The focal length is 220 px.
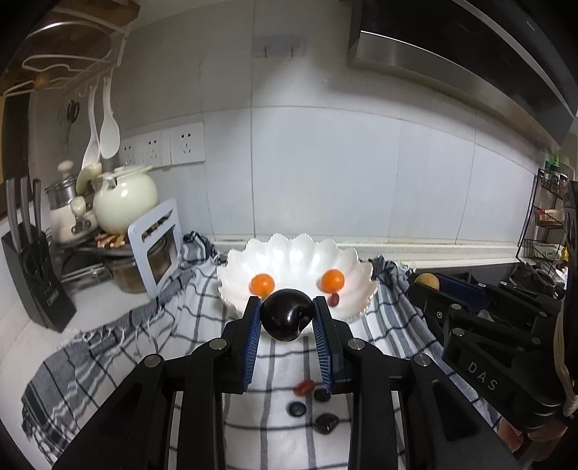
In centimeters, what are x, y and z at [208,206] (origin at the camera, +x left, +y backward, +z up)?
(18.5, -50.3, 9.2)

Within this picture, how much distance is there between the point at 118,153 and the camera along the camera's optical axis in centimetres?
42.2

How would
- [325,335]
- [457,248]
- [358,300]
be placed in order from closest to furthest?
[325,335] < [358,300] < [457,248]

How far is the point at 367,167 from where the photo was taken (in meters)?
0.454

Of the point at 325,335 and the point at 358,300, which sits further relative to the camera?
the point at 358,300

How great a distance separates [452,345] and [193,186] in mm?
534

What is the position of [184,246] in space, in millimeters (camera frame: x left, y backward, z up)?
(242, -489, -3)

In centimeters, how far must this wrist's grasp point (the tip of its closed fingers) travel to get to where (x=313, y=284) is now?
32.5

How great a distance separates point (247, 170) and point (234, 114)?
13.2 cm

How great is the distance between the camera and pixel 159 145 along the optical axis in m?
0.422

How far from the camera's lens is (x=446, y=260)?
53.8 centimetres

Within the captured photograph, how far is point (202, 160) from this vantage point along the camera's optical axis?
1.465 feet

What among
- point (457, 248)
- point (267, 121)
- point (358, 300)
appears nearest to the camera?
point (358, 300)

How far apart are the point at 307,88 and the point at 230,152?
0.217 metres

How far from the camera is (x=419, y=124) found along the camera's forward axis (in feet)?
1.296

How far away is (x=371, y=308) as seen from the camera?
39.0 cm

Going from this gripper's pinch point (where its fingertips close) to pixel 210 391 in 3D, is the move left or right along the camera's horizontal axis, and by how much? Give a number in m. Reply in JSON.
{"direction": "left", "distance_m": 0.021}

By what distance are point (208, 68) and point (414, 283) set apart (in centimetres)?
53.4

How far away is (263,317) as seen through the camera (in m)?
0.110

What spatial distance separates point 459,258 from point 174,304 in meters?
0.775

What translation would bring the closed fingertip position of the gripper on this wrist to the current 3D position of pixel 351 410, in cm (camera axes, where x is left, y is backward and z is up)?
(-8.3, -8.6, -17.5)

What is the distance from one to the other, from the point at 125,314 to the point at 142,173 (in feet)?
0.922

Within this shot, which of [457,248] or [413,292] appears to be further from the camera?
[457,248]

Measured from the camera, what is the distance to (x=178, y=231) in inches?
19.37

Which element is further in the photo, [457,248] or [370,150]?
[457,248]

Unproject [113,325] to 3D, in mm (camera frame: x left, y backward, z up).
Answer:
(319, -297, -147)

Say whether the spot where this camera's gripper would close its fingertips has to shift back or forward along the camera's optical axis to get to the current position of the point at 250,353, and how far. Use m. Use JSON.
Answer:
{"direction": "back", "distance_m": 0.052}
